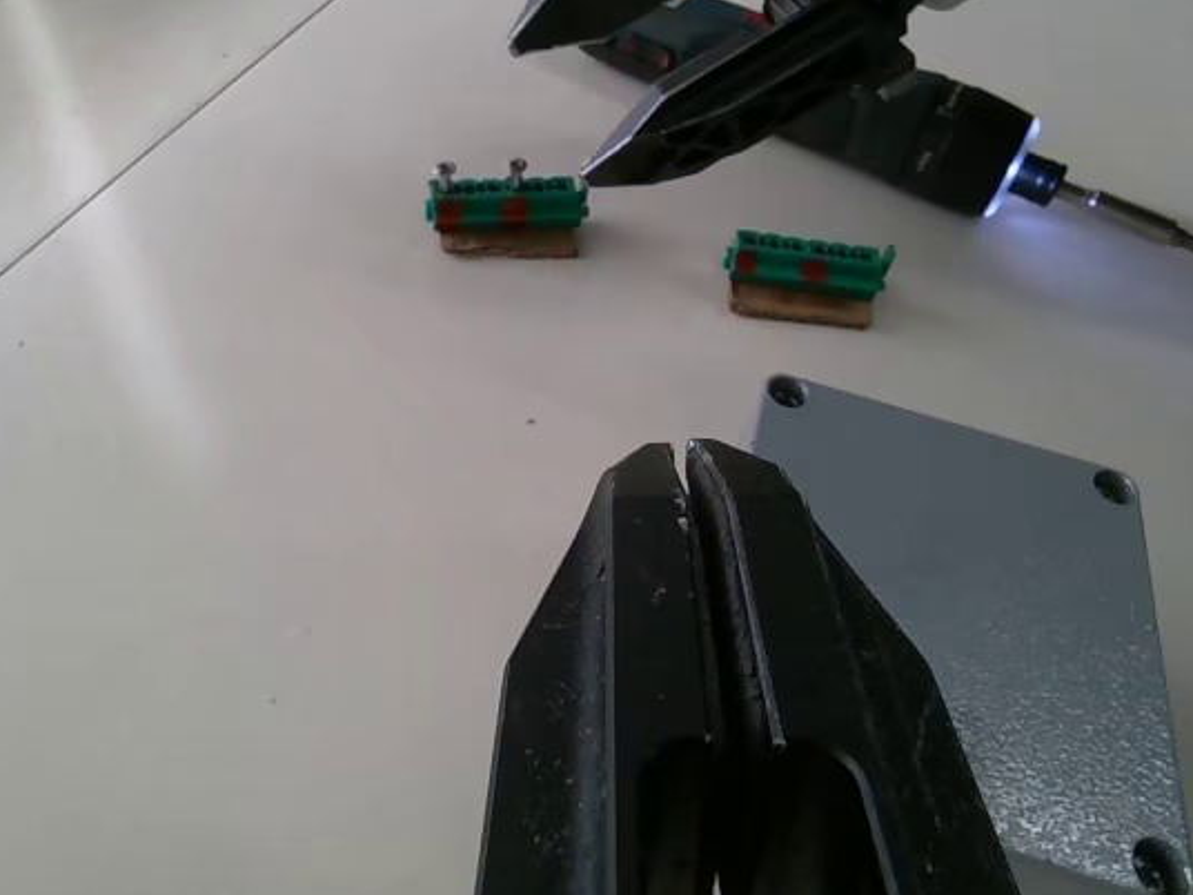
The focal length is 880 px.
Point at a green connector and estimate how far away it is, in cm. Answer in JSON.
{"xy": [786, 261], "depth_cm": 26.0}
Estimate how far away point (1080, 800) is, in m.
0.125
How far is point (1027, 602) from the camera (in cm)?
14.7
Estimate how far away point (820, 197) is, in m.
0.311
